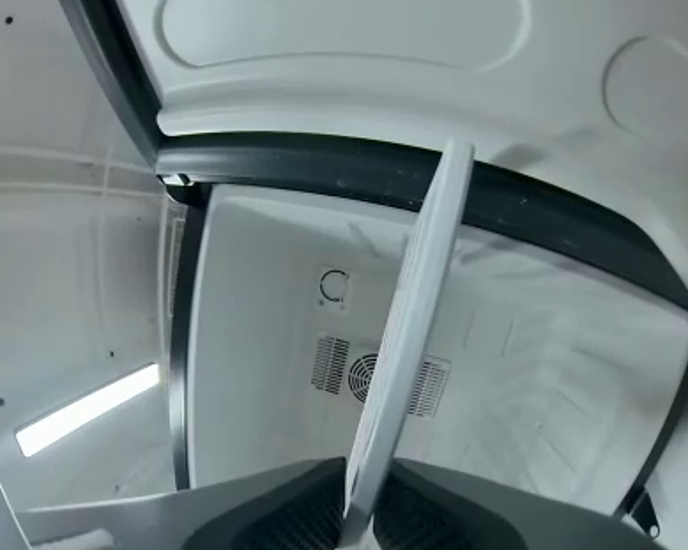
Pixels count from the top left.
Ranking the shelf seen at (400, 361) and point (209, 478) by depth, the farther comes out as point (209, 478).
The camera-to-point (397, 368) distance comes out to 81 mm.
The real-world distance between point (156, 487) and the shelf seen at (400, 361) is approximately 3528 mm.
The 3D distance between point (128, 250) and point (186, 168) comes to 2763 mm.
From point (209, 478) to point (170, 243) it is 2488 mm.
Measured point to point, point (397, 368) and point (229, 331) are 190 mm apart.
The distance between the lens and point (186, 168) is 151 mm.
